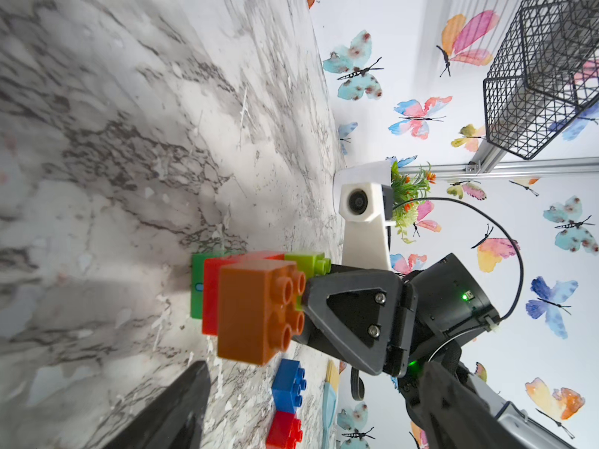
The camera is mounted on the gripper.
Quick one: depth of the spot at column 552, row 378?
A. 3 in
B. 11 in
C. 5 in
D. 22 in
D.
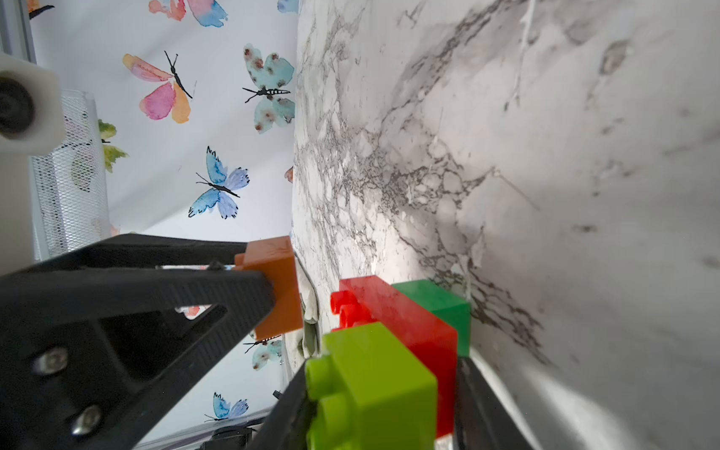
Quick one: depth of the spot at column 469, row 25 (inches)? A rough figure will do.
4 in
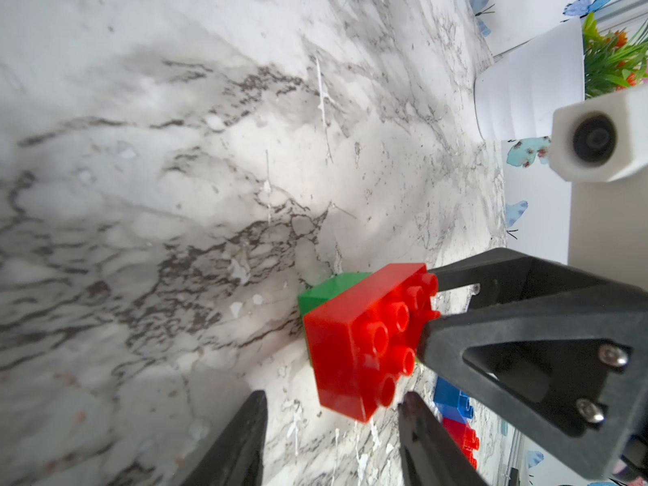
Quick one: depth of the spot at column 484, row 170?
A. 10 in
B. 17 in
B.
